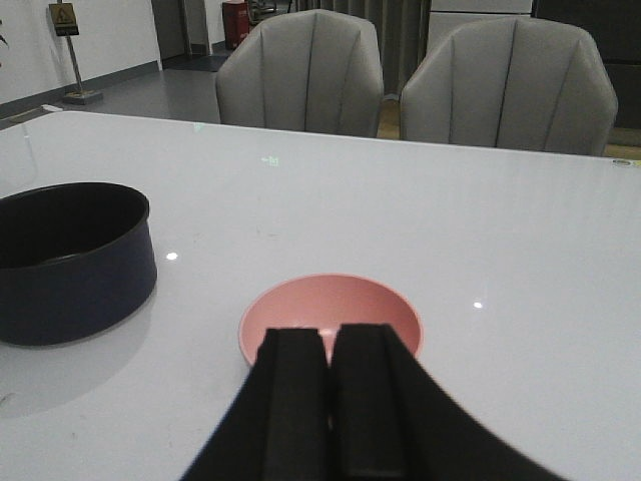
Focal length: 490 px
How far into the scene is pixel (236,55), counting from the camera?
137.6 cm
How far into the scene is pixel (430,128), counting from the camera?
123.9 cm
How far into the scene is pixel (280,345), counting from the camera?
11.1 cm
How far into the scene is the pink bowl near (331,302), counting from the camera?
42.9 cm
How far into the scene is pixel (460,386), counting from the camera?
38.8 cm
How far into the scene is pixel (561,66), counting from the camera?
115.4 cm
